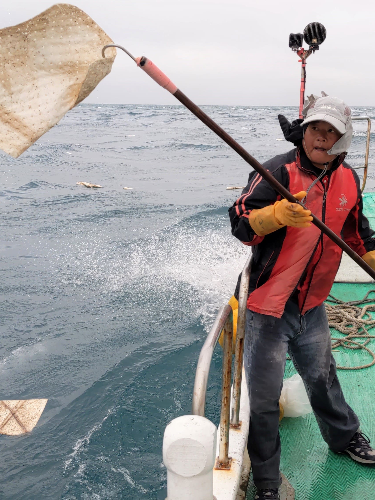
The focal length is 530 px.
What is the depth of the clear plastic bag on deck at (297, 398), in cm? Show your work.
Endpoints: (286, 378), (298, 417)
True size ~ 27.4 cm
Size in pixels = sqrt((298 - 286)**2 + (417 - 378)**2) = 41 px
Distance = focal length * true size / size in pixels = 530 * 27.4 / 41 = 354.2 cm
